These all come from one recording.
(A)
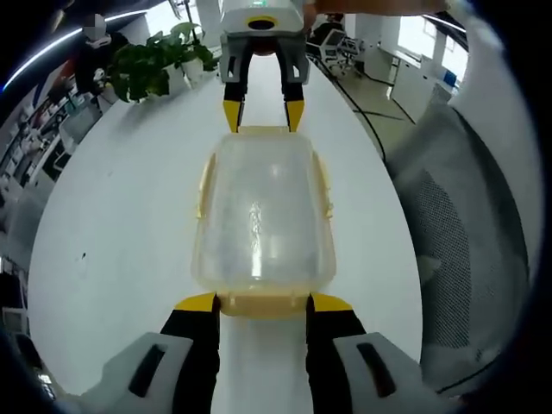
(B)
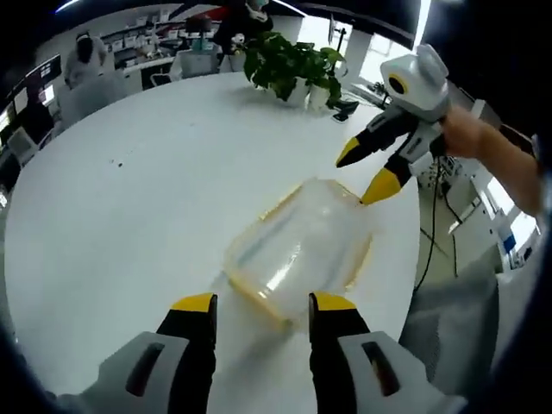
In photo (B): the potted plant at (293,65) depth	44.0 cm
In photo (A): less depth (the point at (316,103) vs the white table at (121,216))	The white table at (121,216)
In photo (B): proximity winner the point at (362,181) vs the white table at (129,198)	The white table at (129,198)
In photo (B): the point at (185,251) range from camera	20.7 cm
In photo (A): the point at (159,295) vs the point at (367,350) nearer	The point at (367,350)
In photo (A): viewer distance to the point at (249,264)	17.5 cm
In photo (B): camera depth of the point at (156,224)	22.0 cm
